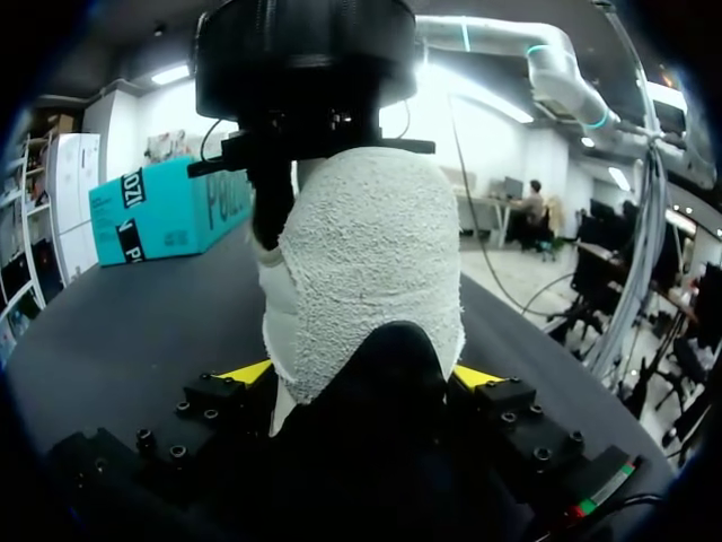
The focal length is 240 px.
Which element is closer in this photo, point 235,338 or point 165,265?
point 235,338

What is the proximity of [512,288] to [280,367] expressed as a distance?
248.7cm

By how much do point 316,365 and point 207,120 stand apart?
346.3cm

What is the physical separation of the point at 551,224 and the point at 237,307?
4235 mm

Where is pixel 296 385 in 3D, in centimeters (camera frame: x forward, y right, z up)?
(7.8, -2.4, -3.9)

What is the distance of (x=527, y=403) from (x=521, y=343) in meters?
0.132

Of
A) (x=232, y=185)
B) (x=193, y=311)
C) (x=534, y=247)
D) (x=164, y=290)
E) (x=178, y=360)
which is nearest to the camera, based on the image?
(x=178, y=360)

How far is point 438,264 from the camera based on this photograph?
7.6 centimetres

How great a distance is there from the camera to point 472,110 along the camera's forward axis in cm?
293.6

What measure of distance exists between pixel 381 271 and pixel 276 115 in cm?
8.4

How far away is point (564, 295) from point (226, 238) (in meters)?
2.945

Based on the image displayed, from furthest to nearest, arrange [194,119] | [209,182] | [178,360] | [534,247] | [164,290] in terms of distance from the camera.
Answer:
[534,247] → [194,119] → [209,182] → [164,290] → [178,360]

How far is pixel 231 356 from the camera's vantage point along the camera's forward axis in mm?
139

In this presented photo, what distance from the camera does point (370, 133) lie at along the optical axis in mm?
98

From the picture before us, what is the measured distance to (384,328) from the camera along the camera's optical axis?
0.073 m

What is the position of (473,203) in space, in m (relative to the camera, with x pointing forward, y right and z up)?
(3.495, 1.828, 1.205)

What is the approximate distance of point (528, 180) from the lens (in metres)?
3.622

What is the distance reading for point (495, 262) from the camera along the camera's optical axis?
2.716 metres

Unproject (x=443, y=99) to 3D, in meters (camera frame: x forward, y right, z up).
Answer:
(2.781, 1.266, 2.740)

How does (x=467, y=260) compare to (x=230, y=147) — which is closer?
(x=230, y=147)

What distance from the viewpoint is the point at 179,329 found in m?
0.155

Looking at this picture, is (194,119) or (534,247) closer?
(194,119)

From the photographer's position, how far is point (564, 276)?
2.465 meters
